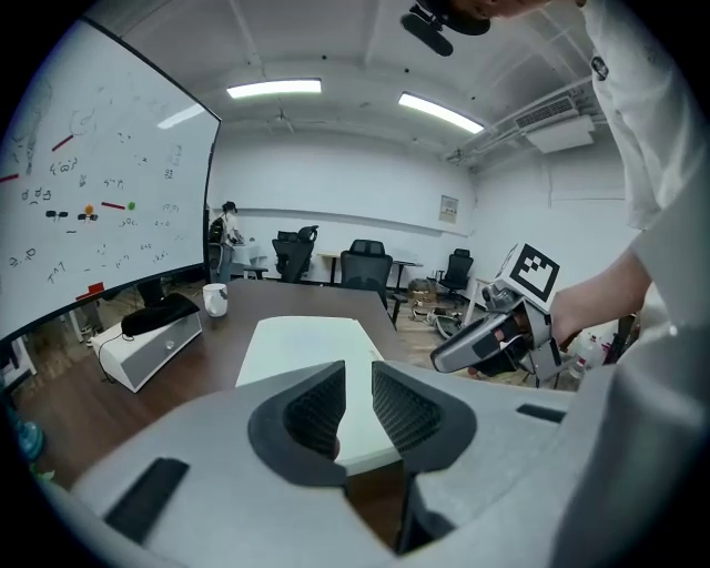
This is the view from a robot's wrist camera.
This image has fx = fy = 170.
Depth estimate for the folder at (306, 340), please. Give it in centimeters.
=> 31.7 centimeters
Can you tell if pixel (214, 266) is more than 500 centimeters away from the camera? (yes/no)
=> No
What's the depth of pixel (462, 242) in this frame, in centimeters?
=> 341.6 centimeters
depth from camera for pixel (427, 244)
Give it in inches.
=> 133.0 inches
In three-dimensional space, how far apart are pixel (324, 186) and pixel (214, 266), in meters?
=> 2.333 meters
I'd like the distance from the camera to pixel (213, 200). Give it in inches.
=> 104.2 inches
